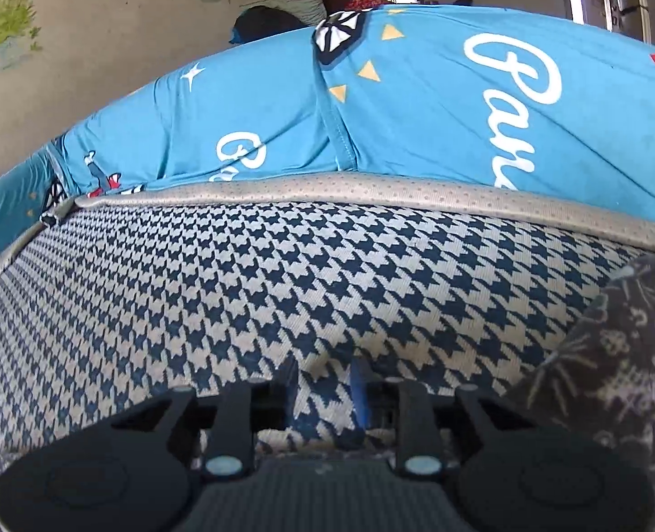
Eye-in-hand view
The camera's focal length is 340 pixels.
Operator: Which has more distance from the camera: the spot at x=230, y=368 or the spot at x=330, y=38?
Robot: spot at x=330, y=38
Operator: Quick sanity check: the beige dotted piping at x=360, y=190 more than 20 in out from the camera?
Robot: nope
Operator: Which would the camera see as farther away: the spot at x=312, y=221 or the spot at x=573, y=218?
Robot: spot at x=312, y=221
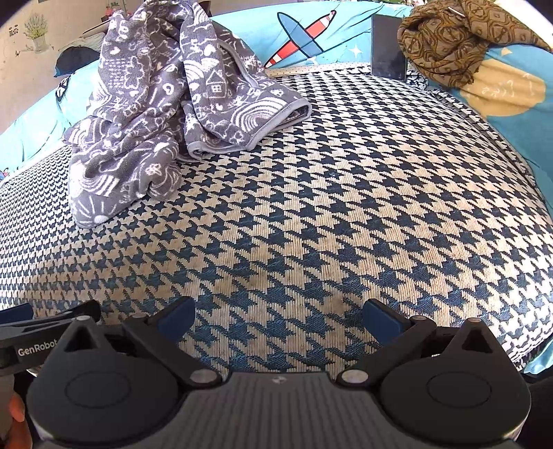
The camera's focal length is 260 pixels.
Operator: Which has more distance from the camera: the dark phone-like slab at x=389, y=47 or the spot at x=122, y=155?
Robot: dark phone-like slab at x=389, y=47
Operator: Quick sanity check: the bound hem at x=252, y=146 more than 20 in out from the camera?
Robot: nope
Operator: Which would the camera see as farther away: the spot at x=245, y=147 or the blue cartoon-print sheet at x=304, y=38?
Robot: blue cartoon-print sheet at x=304, y=38
